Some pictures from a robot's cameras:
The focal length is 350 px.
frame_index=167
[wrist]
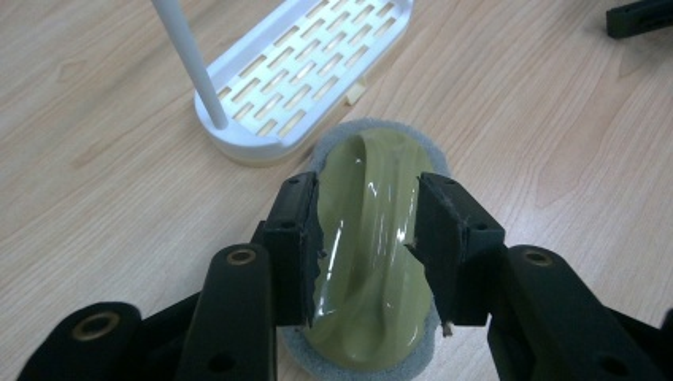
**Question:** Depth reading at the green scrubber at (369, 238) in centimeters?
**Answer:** 14.8 cm

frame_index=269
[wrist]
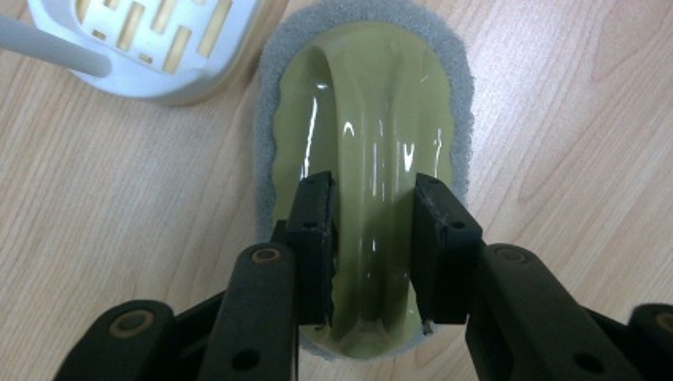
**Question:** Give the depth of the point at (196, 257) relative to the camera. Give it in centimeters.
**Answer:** 15.2 cm

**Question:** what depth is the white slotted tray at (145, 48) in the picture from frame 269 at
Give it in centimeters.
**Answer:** 12.5 cm

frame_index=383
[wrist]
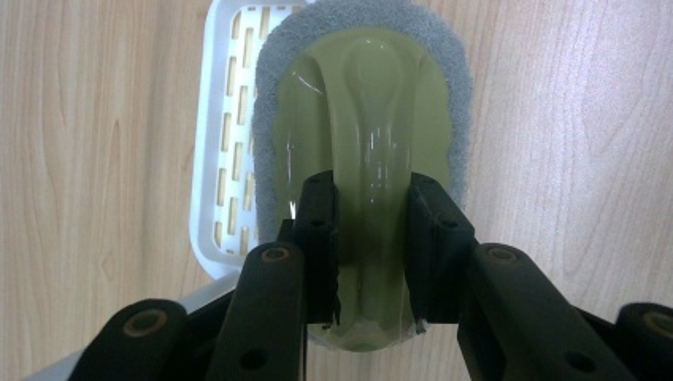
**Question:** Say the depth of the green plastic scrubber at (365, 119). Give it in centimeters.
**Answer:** 9.5 cm

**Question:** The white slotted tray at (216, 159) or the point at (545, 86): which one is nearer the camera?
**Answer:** The point at (545, 86)

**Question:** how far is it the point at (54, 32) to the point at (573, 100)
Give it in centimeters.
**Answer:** 32.7 cm

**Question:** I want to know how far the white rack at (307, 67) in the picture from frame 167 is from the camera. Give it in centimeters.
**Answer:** 21.8 cm

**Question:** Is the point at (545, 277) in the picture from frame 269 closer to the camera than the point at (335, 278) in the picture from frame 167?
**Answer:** Yes

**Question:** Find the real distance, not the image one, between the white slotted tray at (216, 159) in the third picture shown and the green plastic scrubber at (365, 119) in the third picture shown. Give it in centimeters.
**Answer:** 13.0 cm

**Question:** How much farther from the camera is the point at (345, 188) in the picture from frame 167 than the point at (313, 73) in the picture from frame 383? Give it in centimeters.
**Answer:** 5.9 cm

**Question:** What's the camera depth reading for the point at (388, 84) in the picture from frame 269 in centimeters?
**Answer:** 9.3 cm

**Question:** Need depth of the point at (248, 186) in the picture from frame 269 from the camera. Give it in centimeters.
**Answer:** 14.7 cm

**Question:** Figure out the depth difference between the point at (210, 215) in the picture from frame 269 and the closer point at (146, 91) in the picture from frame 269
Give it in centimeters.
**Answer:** 3.5 cm

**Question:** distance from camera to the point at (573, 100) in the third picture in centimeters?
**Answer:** 16.1 cm

